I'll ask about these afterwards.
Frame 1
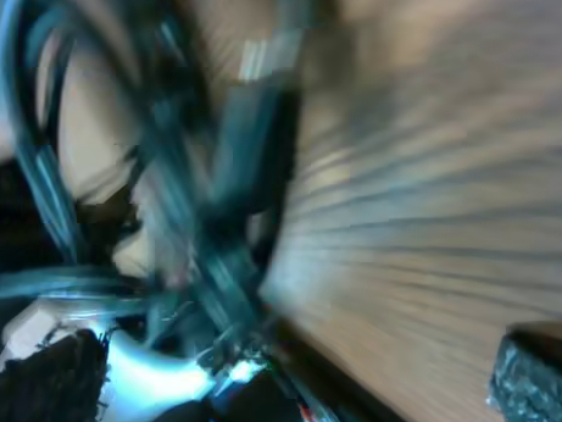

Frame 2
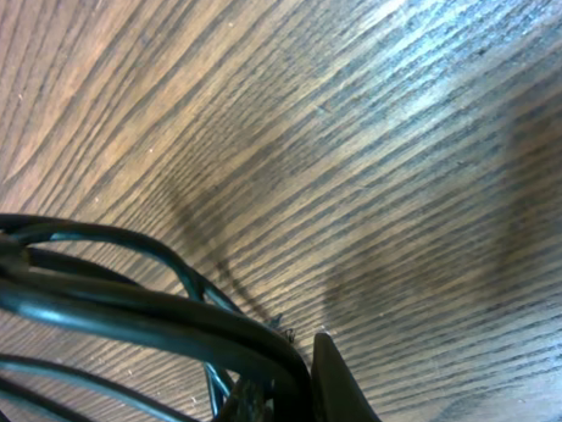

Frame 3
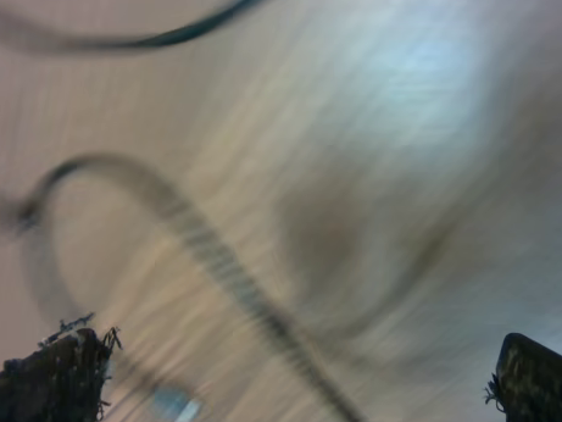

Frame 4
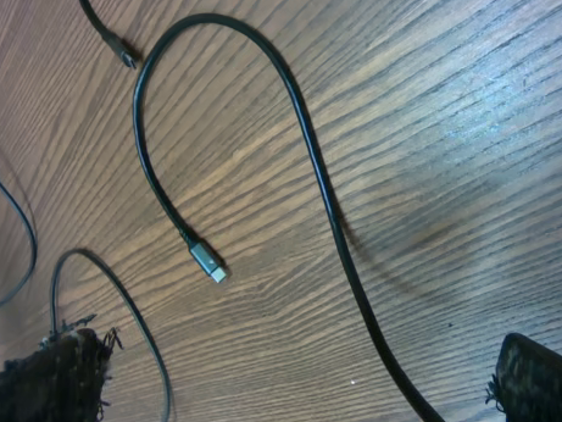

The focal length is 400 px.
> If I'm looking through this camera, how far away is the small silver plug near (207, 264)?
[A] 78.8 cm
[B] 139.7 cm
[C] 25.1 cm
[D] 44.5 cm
[C]
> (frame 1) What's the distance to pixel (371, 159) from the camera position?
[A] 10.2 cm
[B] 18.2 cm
[A]
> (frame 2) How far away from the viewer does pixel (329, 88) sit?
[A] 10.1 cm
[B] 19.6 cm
[A]
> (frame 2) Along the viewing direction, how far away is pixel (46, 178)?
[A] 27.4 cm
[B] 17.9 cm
[B]
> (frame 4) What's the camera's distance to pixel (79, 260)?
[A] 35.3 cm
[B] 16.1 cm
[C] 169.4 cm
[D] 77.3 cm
[A]
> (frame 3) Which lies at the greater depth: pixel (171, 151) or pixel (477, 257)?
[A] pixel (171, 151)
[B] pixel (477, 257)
[A]
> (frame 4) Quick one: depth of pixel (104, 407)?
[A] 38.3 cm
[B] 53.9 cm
[A]
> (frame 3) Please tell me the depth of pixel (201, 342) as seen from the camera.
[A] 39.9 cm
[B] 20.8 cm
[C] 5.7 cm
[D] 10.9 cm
[B]
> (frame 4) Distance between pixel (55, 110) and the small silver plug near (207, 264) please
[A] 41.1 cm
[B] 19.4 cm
[B]
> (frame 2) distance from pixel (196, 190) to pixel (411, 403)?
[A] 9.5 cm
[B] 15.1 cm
[A]
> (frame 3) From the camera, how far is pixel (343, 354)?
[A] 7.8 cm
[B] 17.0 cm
[B]
